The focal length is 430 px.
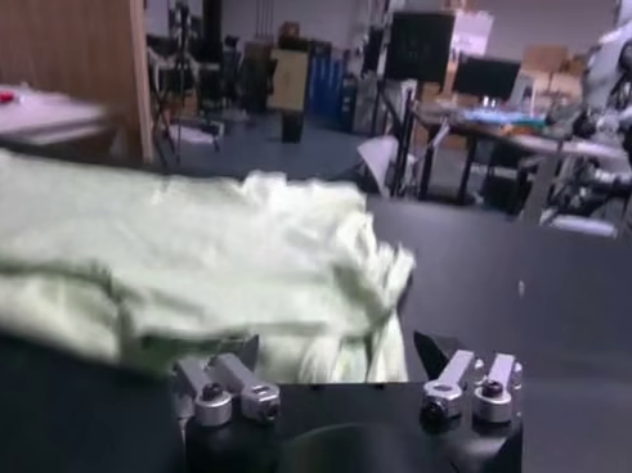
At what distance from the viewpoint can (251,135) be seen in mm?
5323

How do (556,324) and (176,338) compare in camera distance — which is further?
(556,324)

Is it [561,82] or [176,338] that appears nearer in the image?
[176,338]

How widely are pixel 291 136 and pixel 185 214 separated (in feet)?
16.20

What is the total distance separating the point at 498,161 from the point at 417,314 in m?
3.76

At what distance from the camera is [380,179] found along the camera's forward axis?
10.607 feet

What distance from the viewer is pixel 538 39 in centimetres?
635.7

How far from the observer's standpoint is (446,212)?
0.57 meters

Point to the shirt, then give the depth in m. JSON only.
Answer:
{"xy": [137, 258], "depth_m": 0.343}

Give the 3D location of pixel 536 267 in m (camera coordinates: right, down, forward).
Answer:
(0.229, 0.033, 0.438)

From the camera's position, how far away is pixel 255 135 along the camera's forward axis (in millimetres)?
5359

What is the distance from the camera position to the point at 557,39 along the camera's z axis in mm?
6308

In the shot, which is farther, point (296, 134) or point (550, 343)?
point (296, 134)

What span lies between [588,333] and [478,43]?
677.4 cm

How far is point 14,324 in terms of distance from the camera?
10.29 inches

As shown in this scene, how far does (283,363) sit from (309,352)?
0.02 meters

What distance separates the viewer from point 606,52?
224.0cm

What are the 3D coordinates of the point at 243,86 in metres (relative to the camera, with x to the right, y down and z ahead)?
(-1.087, -2.256, 6.418)
